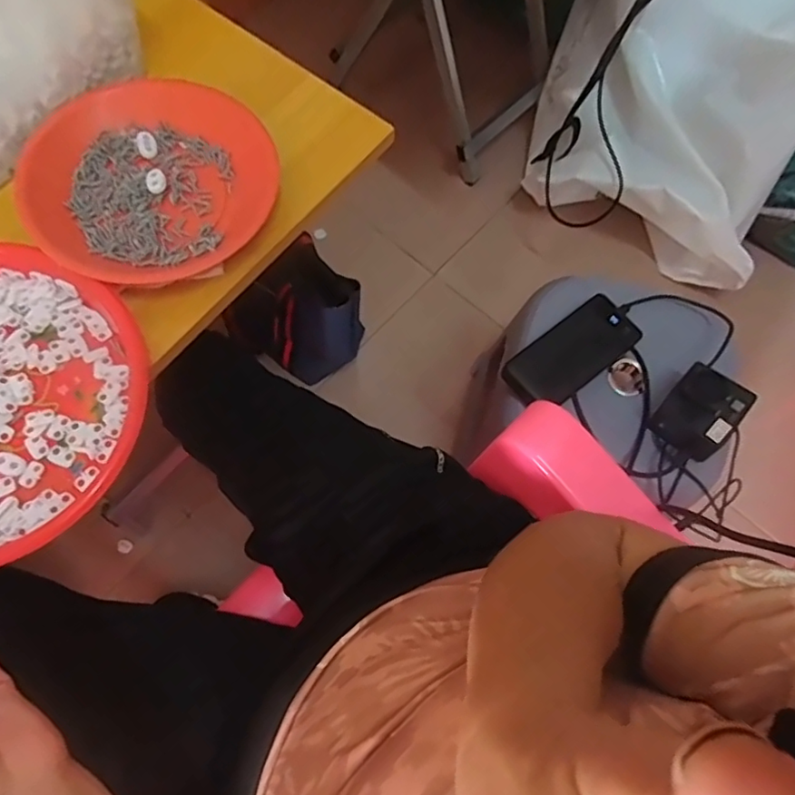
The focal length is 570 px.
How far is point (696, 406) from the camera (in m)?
0.60
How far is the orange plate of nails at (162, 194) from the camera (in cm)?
46.0
